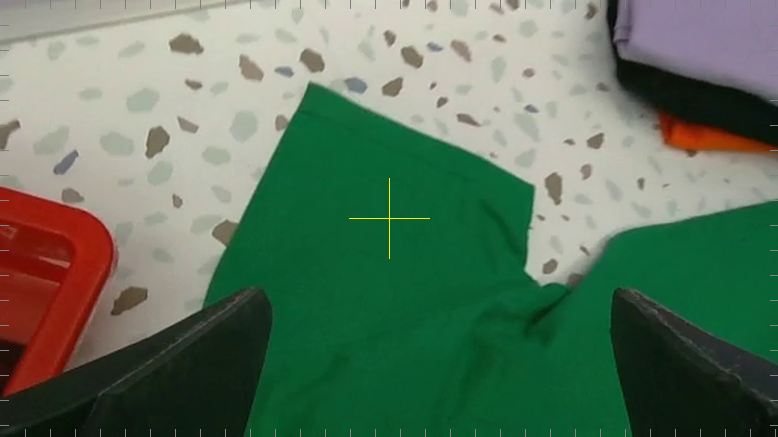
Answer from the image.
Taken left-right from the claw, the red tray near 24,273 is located 209 mm to the left.
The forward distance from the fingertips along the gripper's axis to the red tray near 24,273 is 85 mm.
